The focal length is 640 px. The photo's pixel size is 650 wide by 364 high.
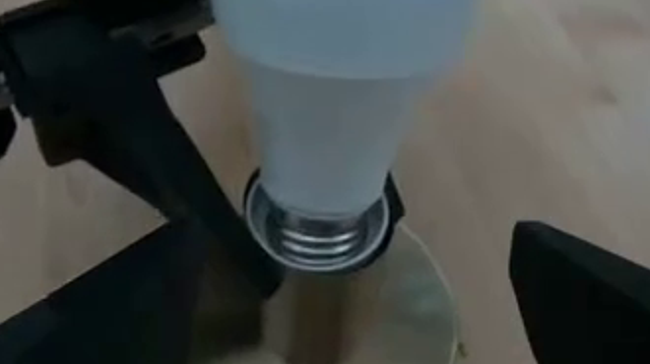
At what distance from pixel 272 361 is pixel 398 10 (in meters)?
0.139

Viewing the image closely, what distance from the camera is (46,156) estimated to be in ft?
0.614

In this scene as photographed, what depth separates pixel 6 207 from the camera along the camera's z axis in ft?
0.854

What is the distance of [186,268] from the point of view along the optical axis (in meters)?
0.094

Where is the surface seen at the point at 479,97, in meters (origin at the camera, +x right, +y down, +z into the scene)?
(0.072, -0.040, 0.304)

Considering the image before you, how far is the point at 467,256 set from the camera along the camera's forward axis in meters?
0.252

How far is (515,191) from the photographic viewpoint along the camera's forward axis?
272 millimetres

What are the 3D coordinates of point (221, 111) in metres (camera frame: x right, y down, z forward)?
(-0.049, -0.033, 0.297)

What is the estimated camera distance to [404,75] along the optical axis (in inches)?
4.68

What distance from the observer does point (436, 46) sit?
0.117m

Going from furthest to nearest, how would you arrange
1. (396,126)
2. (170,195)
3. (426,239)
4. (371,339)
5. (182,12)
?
(426,239), (371,339), (182,12), (170,195), (396,126)

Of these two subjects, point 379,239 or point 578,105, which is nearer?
point 379,239

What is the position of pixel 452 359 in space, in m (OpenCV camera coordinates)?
(0.042, 0.059, 0.221)

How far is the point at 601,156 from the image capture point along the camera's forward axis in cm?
28.4

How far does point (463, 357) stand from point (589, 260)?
0.479 feet

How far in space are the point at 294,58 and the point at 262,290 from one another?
7.5 cm

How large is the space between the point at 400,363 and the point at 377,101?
121mm

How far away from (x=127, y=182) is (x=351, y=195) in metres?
0.069

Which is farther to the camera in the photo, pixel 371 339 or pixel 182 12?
pixel 371 339

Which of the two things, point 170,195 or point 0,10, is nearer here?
point 170,195

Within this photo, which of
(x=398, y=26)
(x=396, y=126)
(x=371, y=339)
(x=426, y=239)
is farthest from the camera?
(x=426, y=239)

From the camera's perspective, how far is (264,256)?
0.554ft

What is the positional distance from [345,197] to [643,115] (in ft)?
0.672
